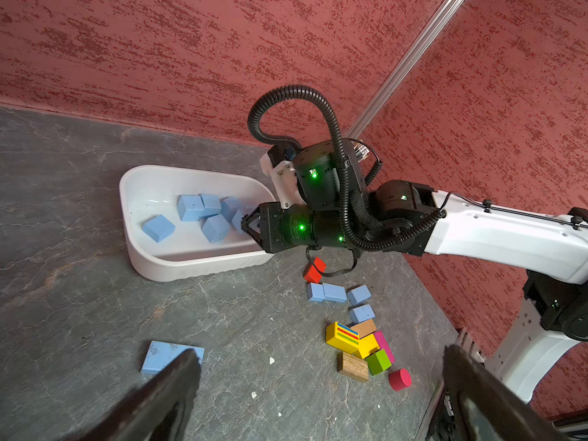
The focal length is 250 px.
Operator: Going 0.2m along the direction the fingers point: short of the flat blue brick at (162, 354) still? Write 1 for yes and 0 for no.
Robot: 0
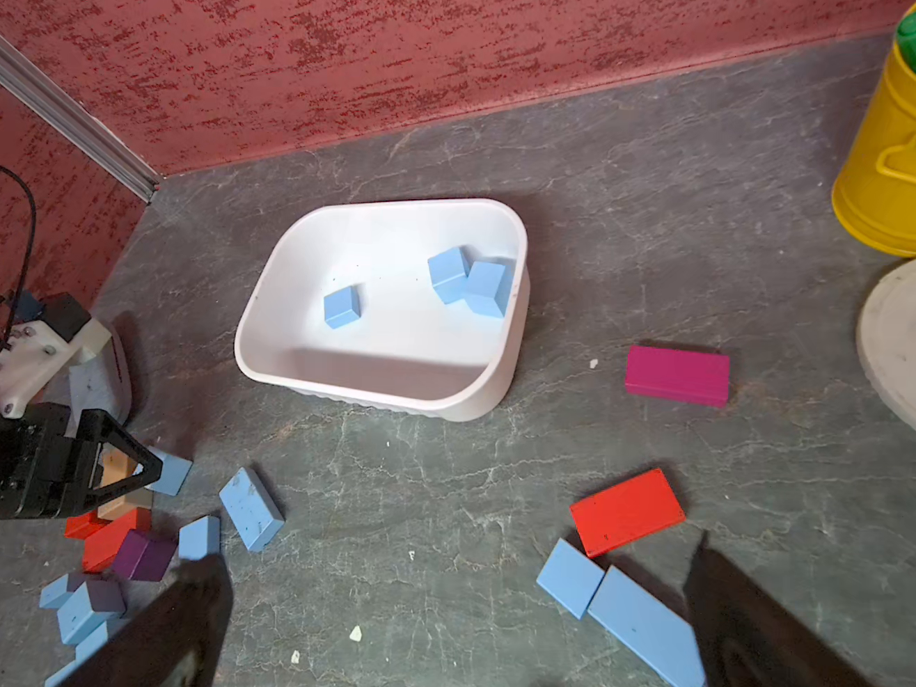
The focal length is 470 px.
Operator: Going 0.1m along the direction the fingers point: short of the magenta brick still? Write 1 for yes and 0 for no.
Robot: 1
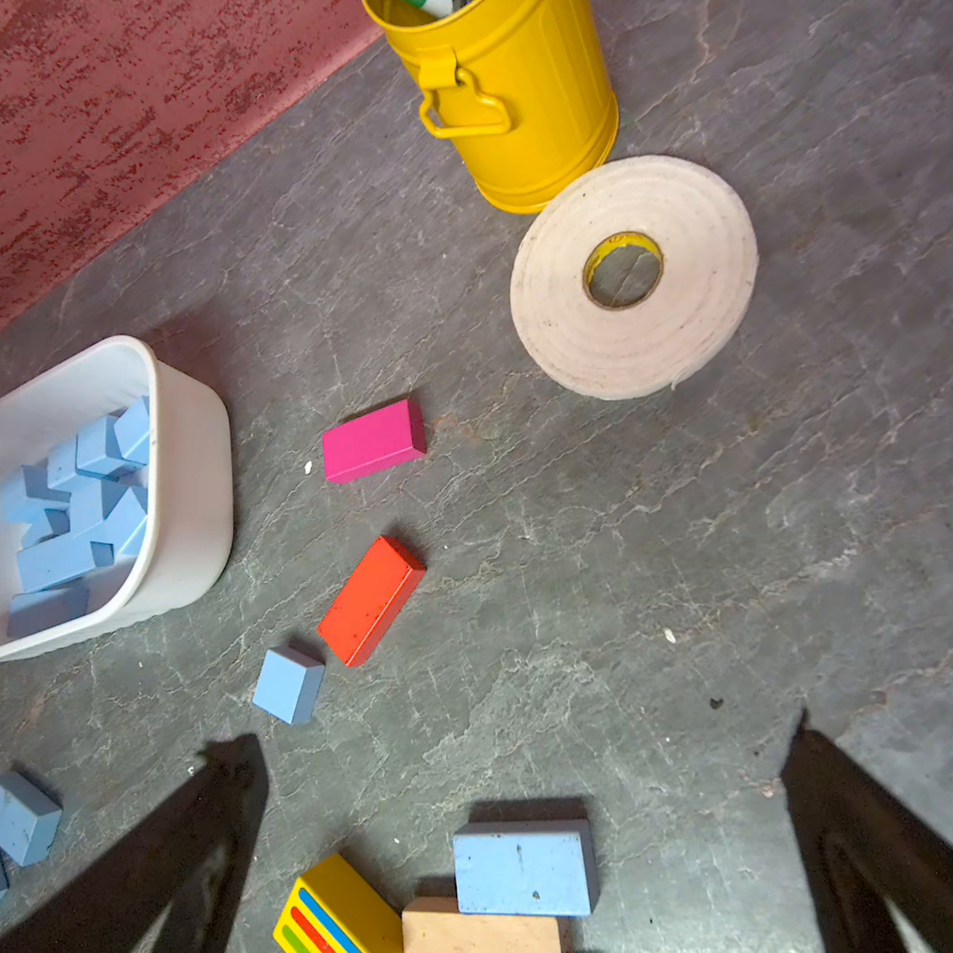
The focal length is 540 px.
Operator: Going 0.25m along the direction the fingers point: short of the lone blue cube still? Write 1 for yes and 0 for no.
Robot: 0
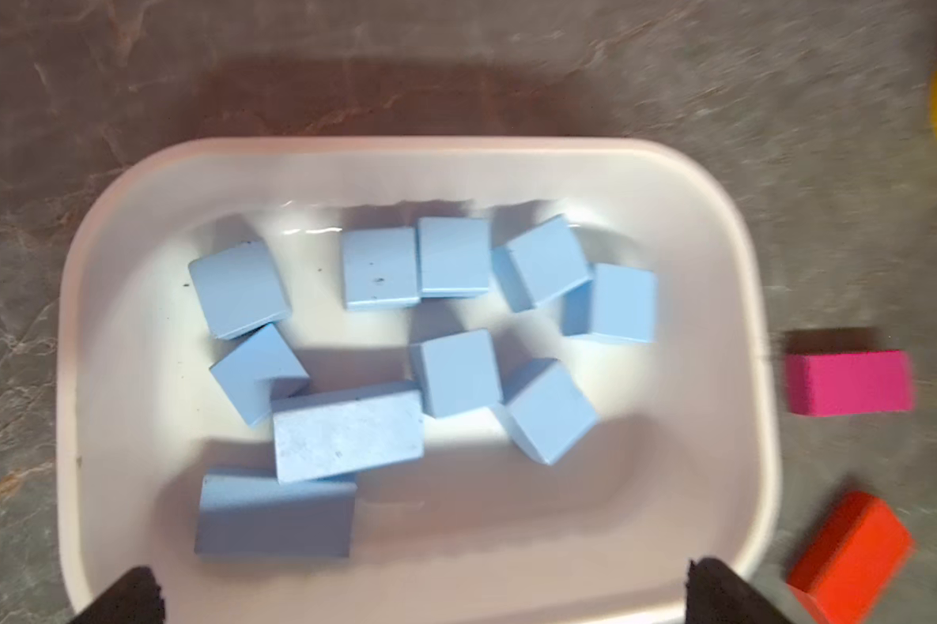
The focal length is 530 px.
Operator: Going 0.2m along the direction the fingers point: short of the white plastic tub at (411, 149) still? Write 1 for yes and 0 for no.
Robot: 0
